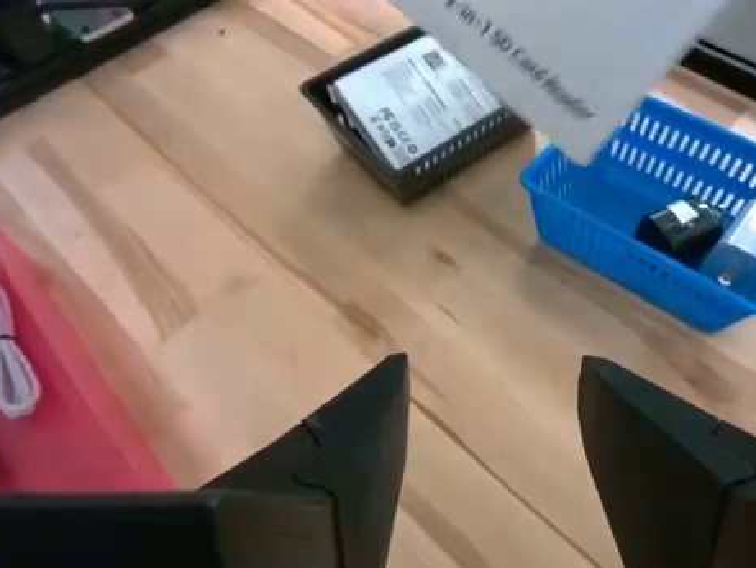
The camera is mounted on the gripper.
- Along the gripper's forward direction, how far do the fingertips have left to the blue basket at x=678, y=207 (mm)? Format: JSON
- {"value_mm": 229}
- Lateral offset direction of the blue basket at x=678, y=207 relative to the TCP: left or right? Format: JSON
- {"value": "right"}
